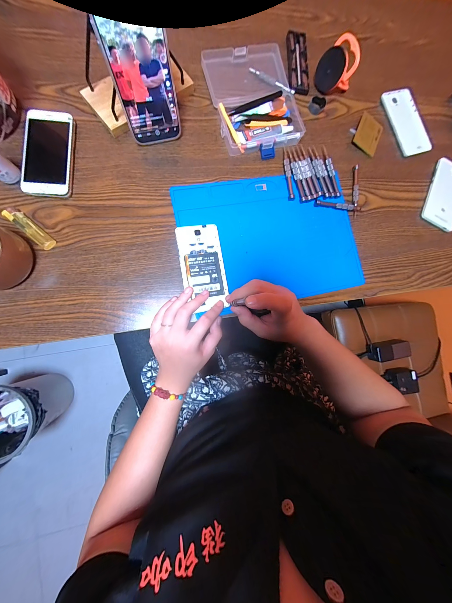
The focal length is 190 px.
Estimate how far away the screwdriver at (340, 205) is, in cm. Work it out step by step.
Edges: (314, 204), (361, 208)
Actual size parallel to the image plane ≈ 8.9 cm
Size in the image = √((361 − 314)² + (208 − 204)²) = 47 px
Depth = focal length × actual size ÷ size in the image = 190 × 8.9 ÷ 47 = 36.0 cm
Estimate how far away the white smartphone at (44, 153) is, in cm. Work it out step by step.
Edges: (51, 111), (45, 196)
Actual size parallel to the image plane ≈ 13.4 cm
Size in the image = √((51 − 45)² + (196 − 111)²) = 85 px
Depth = focal length × actual size ÷ size in the image = 190 × 13.4 ÷ 85 = 30.0 cm
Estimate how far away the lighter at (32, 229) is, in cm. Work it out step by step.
Edges: (6, 209), (53, 248)
Actual size parallel to the image plane ≈ 9.1 cm
Size in the image = √((53 − 6)² + (248 − 209)²) = 61 px
Depth = focal length × actual size ÷ size in the image = 190 × 9.1 ÷ 61 = 28.3 cm
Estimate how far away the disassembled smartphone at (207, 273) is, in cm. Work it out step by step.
Edges: (181, 226), (197, 319)
Actual size parallel to the image plane ≈ 15.5 cm
Size in the image = √((197 − 181)² + (319 − 226)²) = 94 px
Depth = focal length × actual size ÷ size in the image = 190 × 15.5 ÷ 94 = 31.3 cm
